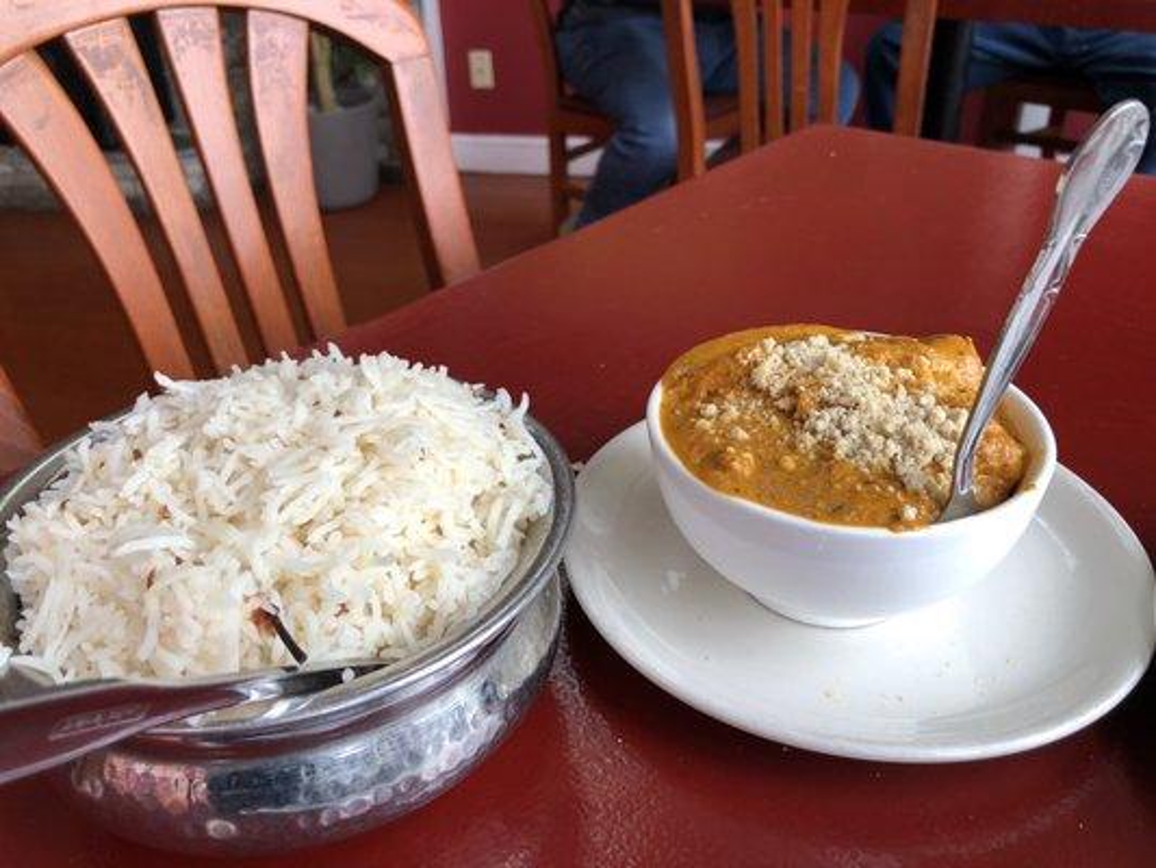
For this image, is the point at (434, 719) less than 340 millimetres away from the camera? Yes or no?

No

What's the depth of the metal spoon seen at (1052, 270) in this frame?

473 millimetres

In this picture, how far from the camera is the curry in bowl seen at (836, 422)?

502 millimetres

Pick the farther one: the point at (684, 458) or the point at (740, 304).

The point at (740, 304)

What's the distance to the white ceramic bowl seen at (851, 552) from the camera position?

464 millimetres

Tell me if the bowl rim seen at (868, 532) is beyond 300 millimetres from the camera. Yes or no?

Yes

